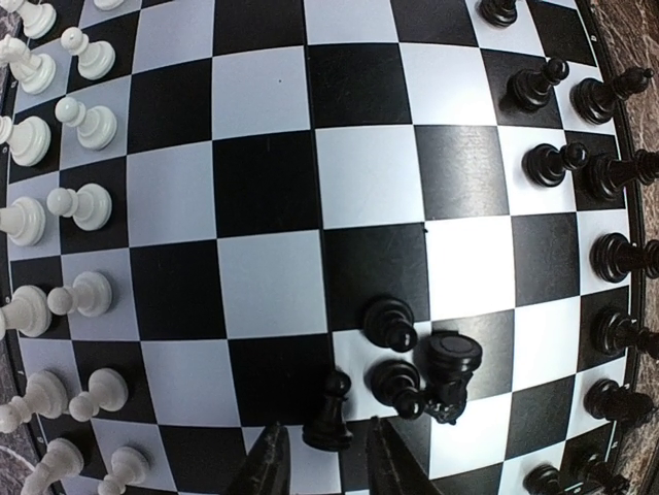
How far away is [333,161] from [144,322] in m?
0.081

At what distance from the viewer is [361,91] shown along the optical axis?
0.107 m

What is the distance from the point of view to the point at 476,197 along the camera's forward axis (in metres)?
0.107

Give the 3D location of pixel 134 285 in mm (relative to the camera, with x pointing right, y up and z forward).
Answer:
(-62, -12, 106)

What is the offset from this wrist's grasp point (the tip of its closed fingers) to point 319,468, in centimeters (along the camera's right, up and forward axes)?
(-0.3, -2.3, 1.5)

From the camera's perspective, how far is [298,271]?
0.107 meters

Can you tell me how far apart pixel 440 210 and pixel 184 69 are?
99 mm

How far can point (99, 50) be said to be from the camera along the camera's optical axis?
99 mm

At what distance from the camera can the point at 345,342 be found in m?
0.107

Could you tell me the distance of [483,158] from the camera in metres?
0.107

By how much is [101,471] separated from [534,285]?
184mm

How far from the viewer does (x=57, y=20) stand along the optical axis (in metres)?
0.105

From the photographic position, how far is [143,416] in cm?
10.6

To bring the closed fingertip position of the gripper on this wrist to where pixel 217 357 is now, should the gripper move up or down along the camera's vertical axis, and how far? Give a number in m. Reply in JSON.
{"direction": "up", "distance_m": 0.019}

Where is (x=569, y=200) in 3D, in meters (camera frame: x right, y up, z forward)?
(0.092, 0.018, 0.108)

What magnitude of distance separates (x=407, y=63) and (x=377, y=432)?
0.114 metres

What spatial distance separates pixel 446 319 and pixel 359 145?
6.1 centimetres

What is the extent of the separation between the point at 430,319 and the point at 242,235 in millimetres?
65

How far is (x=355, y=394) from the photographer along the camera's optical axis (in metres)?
0.107

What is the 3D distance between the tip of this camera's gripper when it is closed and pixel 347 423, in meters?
0.017

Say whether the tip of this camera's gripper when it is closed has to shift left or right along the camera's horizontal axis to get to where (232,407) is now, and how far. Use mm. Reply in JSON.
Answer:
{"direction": "left", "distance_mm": 32}

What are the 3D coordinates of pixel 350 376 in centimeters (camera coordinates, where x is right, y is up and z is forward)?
(1.0, -4.0, 10.7)
